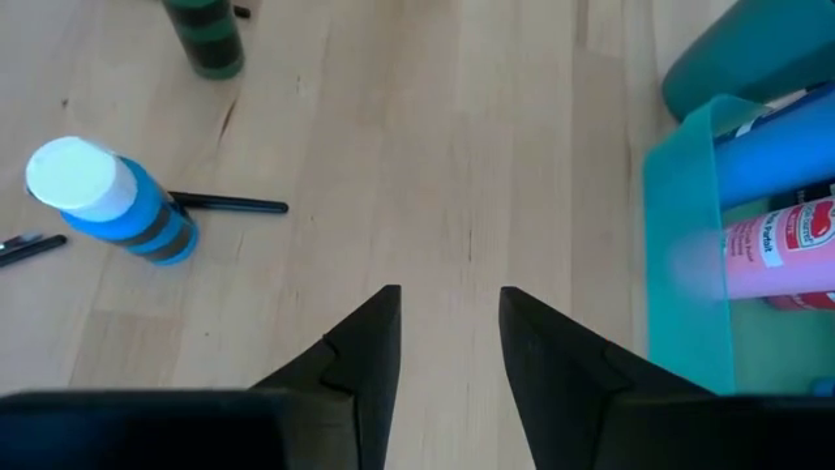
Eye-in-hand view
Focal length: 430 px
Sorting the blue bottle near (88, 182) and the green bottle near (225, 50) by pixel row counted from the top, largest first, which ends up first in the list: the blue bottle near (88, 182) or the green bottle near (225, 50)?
The blue bottle.
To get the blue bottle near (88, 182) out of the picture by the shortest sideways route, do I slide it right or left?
Left.
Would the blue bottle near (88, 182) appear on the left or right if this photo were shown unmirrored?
Left.
